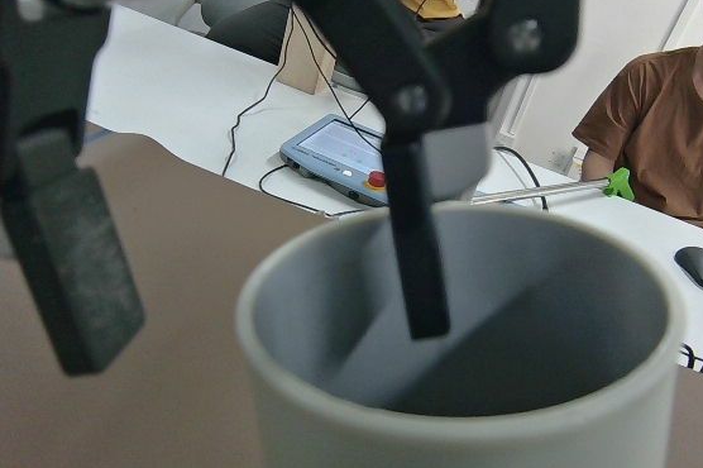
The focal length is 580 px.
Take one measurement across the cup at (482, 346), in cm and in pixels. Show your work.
True size ≈ 7.8 cm
Endpoints: (242, 346), (678, 346)
Size in pixels = 678 - 242 = 436 px
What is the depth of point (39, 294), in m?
0.124
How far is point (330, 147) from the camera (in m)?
1.010
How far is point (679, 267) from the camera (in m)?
1.074
